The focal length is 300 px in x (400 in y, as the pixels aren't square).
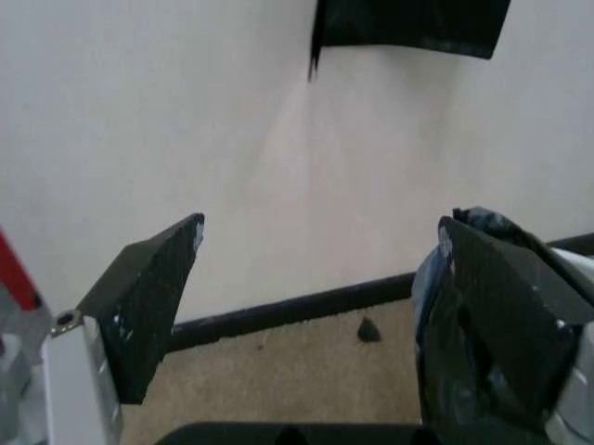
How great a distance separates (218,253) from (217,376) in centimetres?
18.6

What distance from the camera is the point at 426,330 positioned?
0.321 m

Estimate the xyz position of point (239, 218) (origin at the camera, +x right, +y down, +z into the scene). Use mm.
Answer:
(-90, -4, 498)

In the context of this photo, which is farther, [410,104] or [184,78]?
[410,104]

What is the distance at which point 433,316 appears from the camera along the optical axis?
1.046ft

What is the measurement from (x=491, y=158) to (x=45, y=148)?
0.701 metres

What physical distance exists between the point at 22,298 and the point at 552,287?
89.4 cm

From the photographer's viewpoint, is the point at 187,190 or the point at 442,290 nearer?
the point at 442,290

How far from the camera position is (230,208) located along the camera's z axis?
486 millimetres

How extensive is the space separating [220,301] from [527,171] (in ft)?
2.039

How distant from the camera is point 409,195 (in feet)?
1.792

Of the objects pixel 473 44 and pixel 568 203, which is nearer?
pixel 473 44

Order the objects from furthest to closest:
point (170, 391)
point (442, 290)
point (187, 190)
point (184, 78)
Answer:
point (170, 391), point (187, 190), point (184, 78), point (442, 290)

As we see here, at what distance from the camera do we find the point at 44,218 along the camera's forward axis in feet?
1.416

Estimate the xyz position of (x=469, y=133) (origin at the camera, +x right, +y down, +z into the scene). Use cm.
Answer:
(29.9, -11.2, 50.9)

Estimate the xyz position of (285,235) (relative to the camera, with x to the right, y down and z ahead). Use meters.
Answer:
(-0.016, 0.019, 0.534)

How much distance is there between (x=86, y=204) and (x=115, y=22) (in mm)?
204

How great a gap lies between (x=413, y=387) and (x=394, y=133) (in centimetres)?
34.3

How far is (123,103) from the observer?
0.382m

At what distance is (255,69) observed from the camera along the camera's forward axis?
394 mm

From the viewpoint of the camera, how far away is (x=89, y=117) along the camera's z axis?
1.254 feet

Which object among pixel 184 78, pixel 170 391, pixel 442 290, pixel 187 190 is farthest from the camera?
pixel 170 391

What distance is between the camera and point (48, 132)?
38.0 cm
